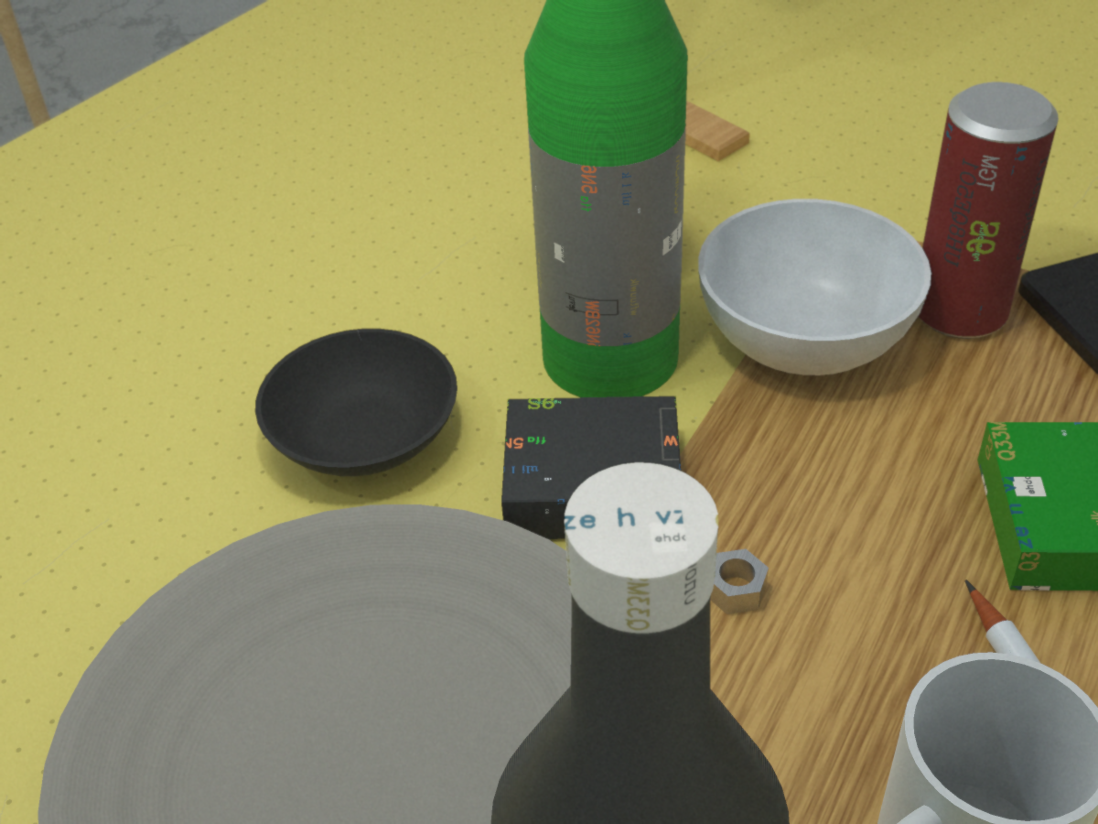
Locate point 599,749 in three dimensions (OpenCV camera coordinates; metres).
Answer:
(0.011, 0.075, 0.297)

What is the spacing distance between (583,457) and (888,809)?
0.227 meters

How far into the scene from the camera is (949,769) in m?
0.540

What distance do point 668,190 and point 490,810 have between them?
297 millimetres

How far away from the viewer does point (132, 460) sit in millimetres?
709

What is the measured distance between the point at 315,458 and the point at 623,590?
45.9 cm

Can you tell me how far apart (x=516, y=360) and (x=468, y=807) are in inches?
10.98

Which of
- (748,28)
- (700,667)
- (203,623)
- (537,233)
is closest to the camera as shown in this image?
(700,667)

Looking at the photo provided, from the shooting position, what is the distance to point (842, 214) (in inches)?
29.86

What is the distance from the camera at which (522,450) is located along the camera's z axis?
0.659m

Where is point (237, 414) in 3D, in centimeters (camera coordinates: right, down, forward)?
(-16.9, 0.1, 73.1)

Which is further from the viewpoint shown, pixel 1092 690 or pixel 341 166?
pixel 341 166

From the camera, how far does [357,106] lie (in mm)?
954

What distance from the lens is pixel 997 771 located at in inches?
20.98

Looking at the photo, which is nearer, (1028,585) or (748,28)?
(1028,585)

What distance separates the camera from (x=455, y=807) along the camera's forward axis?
21.61 inches

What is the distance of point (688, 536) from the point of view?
259mm
